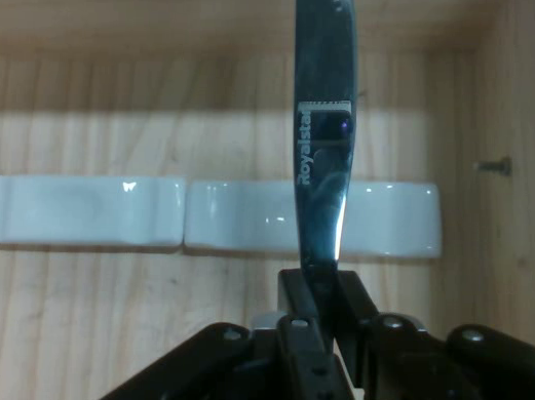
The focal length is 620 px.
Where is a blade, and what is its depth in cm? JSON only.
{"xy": [326, 51], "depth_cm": 17.2}
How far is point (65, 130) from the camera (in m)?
0.316
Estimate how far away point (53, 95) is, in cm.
32.1
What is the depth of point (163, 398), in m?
0.109
